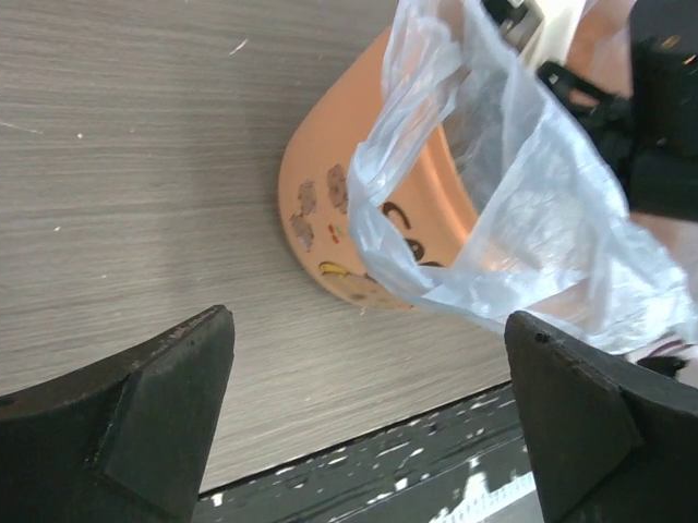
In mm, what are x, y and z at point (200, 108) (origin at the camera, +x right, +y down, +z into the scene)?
(-127, -132, 412)

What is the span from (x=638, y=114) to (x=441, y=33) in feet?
0.30

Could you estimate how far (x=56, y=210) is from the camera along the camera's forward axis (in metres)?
0.35

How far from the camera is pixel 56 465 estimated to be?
0.07m

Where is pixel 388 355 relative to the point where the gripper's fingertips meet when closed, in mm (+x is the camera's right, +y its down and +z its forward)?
(34, 76, 322)

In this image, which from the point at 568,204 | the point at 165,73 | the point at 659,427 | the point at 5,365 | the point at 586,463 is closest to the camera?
the point at 659,427

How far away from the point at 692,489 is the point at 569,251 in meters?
0.11

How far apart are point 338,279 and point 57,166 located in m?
0.22

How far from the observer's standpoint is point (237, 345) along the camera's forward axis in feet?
1.32

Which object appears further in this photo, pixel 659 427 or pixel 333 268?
pixel 333 268

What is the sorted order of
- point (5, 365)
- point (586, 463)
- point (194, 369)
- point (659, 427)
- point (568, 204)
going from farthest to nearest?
point (5, 365) > point (568, 204) > point (194, 369) > point (586, 463) > point (659, 427)

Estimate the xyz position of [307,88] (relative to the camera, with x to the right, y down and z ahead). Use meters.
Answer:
(-0.040, -0.169, 0.464)

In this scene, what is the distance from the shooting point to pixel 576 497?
0.313 feet

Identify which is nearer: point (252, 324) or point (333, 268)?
point (333, 268)

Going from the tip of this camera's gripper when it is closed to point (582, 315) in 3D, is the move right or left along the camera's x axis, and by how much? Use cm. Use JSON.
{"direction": "right", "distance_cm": 7.6}

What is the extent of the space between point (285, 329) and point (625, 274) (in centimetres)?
31.2

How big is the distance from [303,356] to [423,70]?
0.30m

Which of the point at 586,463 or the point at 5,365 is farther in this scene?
the point at 5,365

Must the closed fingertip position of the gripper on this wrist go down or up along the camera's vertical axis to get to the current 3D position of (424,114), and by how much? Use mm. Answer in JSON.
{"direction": "up", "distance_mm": 76}

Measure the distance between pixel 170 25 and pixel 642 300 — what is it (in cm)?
41.6

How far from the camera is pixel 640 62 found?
0.569 ft

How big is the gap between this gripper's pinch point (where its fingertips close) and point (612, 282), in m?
0.09

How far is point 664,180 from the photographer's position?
0.21 meters

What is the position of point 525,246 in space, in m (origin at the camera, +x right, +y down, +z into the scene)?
(0.062, -0.005, 0.163)

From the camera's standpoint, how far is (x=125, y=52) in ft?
1.27

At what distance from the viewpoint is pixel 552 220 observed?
159 mm

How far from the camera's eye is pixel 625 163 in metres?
0.23
